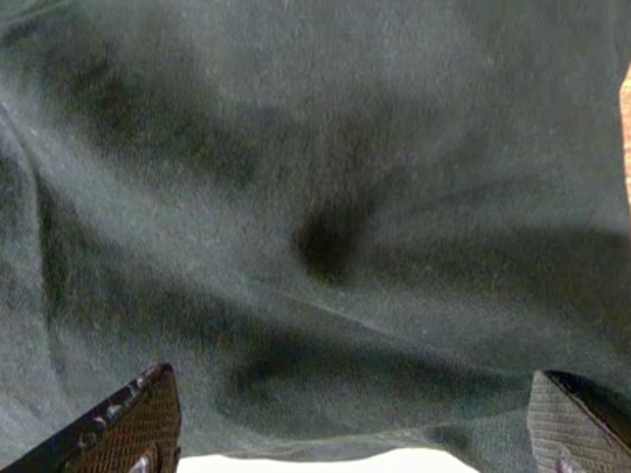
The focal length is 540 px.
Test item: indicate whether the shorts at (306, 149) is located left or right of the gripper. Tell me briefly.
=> I'd say left.
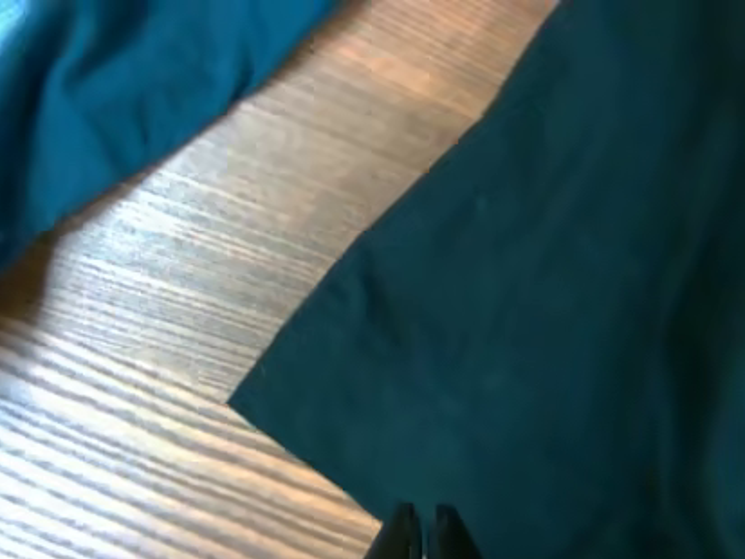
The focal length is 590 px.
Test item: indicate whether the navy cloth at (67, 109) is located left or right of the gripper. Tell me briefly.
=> I'd say left.
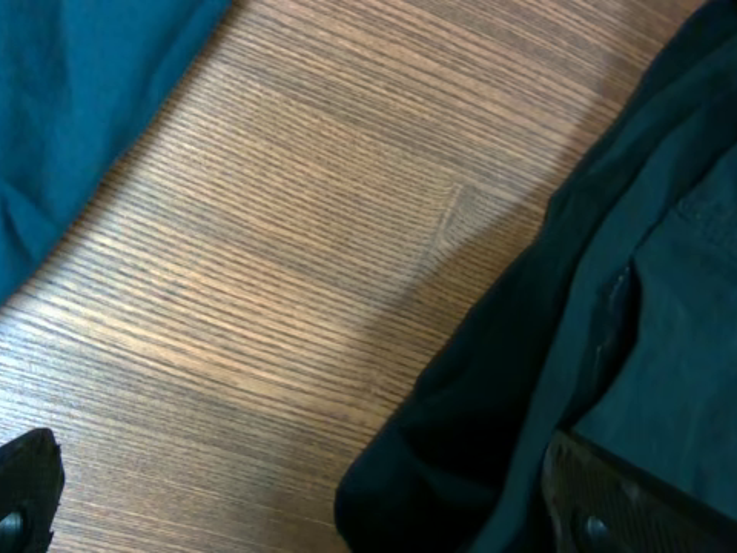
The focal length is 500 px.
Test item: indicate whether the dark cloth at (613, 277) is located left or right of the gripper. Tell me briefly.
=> I'd say right.
